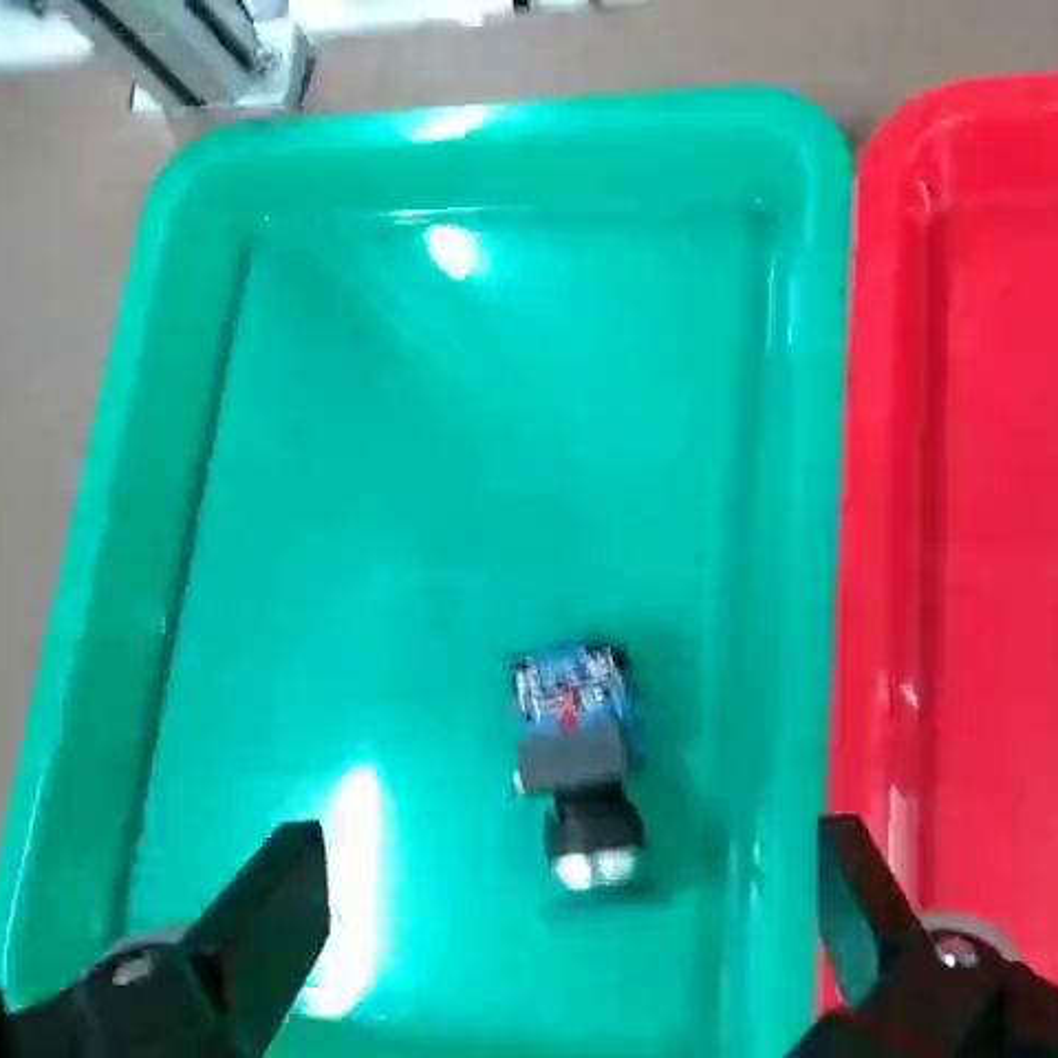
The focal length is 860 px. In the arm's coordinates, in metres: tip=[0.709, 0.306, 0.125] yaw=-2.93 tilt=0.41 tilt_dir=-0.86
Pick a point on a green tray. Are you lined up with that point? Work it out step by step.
Green tray: pixel (474, 380)
Going straight down, the gripper lands at: (678, 795)
Error right in the picture ≈ -0.071 m
Error up in the picture ≈ 0.145 m
Picture right, in the arm's axes = (cos(yaw), sin(yaw)) = (cos(-2.93), sin(-2.93)) = (-0.978, -0.210)
Picture up, in the arm's axes = (-sin(yaw), cos(yaw)) = (0.210, -0.978)
Move = error right * picture right + error up * picture up = -0.071 * (-0.978, -0.210) + 0.145 * (0.210, -0.978) = (0.100, -0.127) m
New position = tip + move = (0.709, 0.306) + (0.100, -0.127) = (0.809, 0.179) m
Distance to move = sqrt(0.100^2 + (-0.127)^2) = 0.162 m
Lined up (within 0.02 m)? 0.162 >= 0.02, so no
